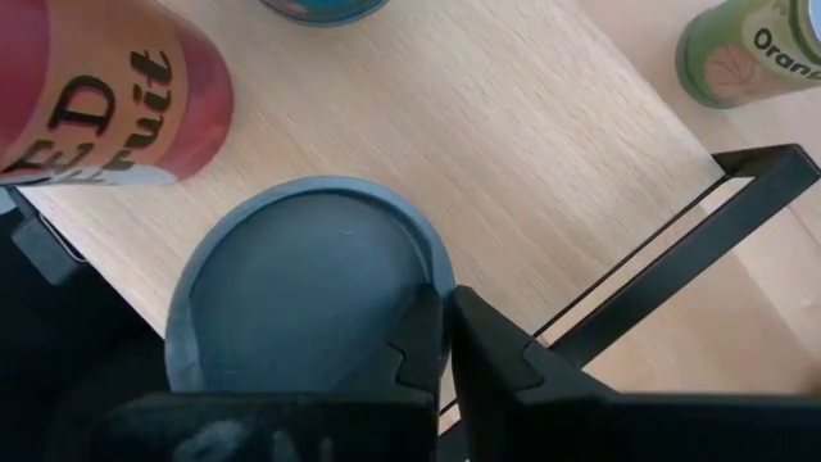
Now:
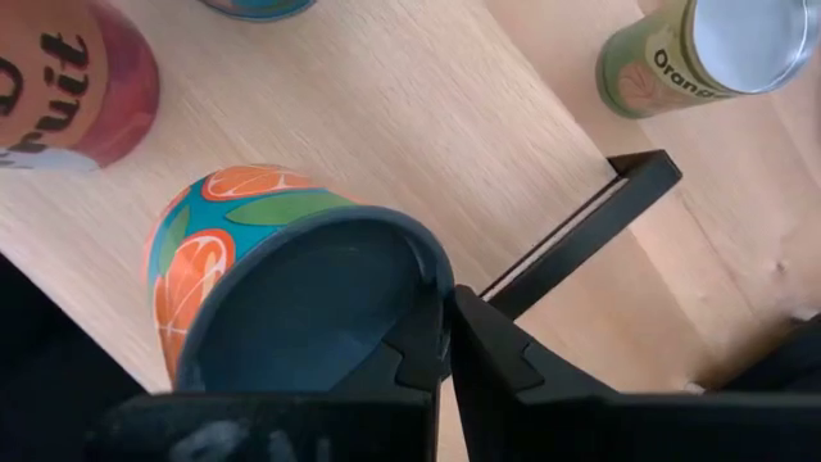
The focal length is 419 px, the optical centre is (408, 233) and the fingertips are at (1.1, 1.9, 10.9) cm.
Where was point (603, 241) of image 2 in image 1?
[723, 250]
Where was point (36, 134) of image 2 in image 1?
[125, 151]
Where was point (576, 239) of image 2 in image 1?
[690, 247]
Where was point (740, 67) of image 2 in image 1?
out of view
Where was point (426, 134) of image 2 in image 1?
[507, 135]
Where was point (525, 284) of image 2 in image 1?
[630, 298]
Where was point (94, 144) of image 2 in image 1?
[174, 159]
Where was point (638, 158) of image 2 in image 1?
[755, 154]
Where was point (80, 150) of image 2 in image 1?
[162, 166]
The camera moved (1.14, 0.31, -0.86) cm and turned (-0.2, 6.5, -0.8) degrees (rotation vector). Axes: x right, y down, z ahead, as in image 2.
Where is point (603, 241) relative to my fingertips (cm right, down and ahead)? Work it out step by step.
Match in image 1: (723, 250)
Lens distortion: small
Corrected for the turn = (723, 250) rotated by (0.2, -6.5, 0.8) degrees = (654, 251)
Shift in x = 654 − 603 = 51 px
Pixels from centre = 654 − 408 = 246 px
Depth = (focal length × move right − pixels from centre × move ahead) / shift = (419 × 1.14 − 246 × (-0.86)) / 51 = (477.66 − (-211.56)) / 51 = 689.22 / 51 = 13.5 cm
Right of the camera = (x − centre x) × depth / focal length = (603 − 408) × 13.5 / 419 = 6.3 cm
Down from the camera = (y − centre y) × depth / focal length = (241 − 233) × 13.5 / 419 = 0.3 cm
From the fingertips = (right, down, depth) − fingertips = (6.3, 0.3, 13.5) − (1.1, 1.9, 10.9) = (5.2, -1.6, 2.6) cm
Between the fingers? no
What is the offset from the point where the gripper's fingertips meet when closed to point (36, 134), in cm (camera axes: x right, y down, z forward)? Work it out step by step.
Match in image 1: (125, 151)
Lens distortion: small
Corrected for the turn = (125, 151) rotated by (0.2, -6.5, 0.8) degrees = (51, 137)
Shift in x = 51 − 36 = 15 px
Pixels from centre = 51 − 408 = -357 px
Depth = (focal length × move right − pixels from centre × move ahead) / shift = (419 × 1.14 − (-357) × (-0.86)) / 15 = (477.66 − 307.02) / 15 = 170.64 / 15 = 11.4 cm
Right of the camera ≈ -10.3 cm
Down from the camera ≈ -2.7 cm
From the fingertips = (right, down, depth) − fingertips = (-10.3, -2.7, 11.4) − (1.1, 1.9, 10.9) = (-11.4, -4.6, 0.5) cm
Between the fingers? no
